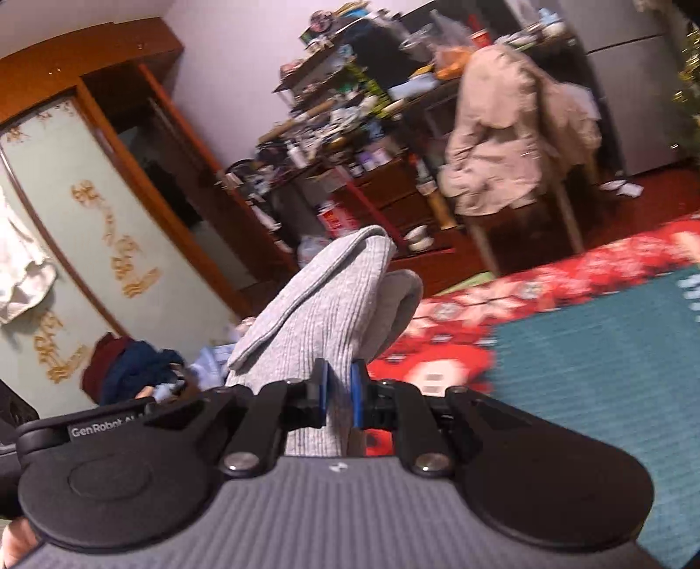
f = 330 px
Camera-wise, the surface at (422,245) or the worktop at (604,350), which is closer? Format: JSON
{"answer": "worktop at (604,350)"}
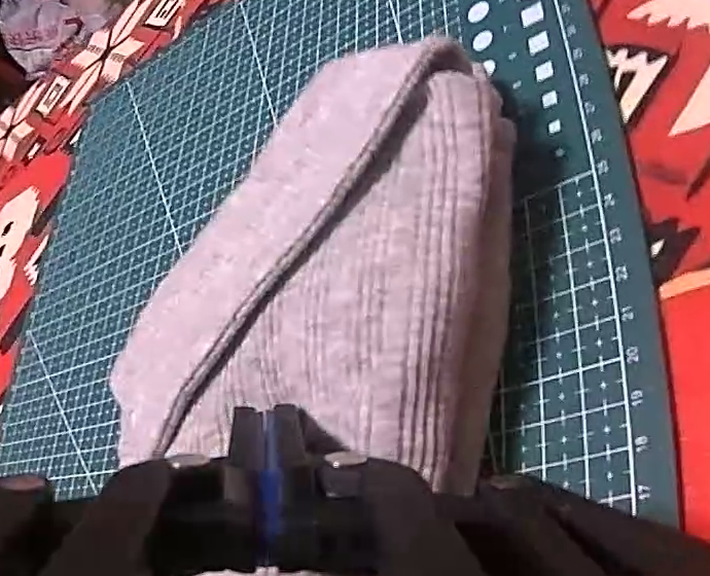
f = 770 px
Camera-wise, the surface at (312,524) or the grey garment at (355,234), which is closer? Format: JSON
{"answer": "surface at (312,524)"}
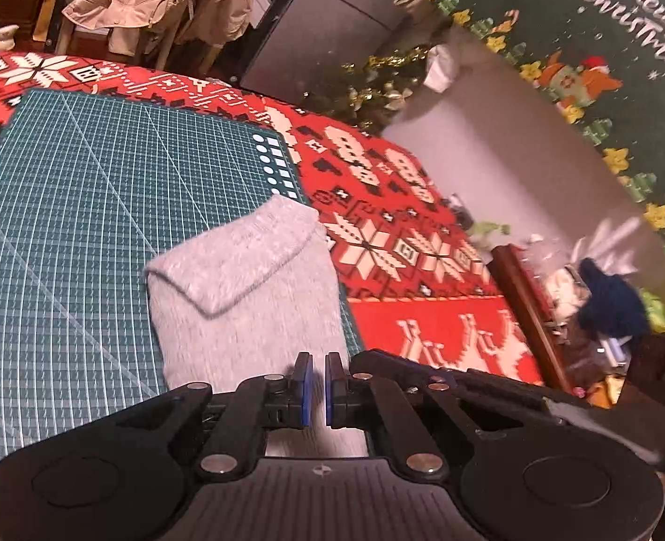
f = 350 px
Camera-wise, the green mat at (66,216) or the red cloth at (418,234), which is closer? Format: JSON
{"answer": "green mat"}
